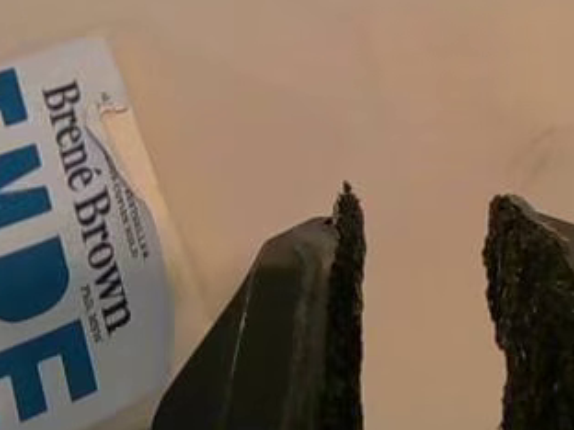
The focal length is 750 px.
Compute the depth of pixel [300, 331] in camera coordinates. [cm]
~7.2 cm.
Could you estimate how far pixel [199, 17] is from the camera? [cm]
~28.1 cm.
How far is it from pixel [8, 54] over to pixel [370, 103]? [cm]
~13.3 cm.
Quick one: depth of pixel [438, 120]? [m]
~0.274 m.
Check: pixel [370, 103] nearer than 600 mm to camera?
Yes.
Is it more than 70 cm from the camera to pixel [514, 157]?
No.
